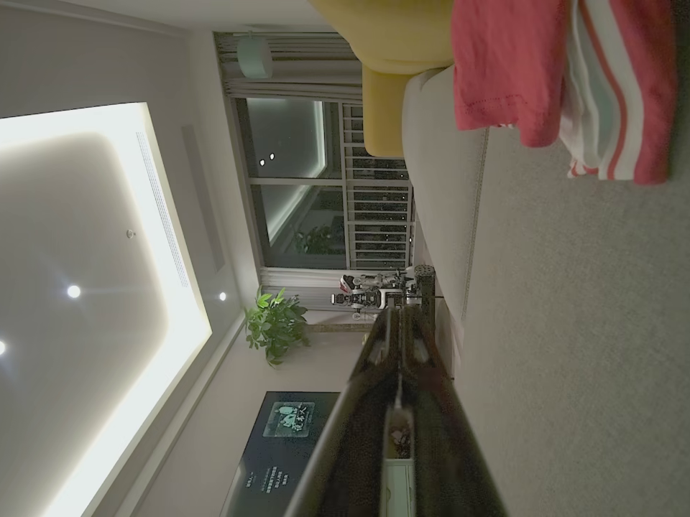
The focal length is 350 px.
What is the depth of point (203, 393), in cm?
336.4
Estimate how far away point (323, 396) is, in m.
3.33
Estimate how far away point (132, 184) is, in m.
2.64
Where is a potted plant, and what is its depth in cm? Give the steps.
Pixel: (274, 322)
Edge pixels: (273, 296), (280, 363)
Span in pixels = √((280 − 273)² + (363 − 296)²) = 67 px
Physical span ≈ 74.3 cm
Distance = focal length × physical span ÷ span in pixels = 350 × 74.3 ÷ 67 = 388.1 cm
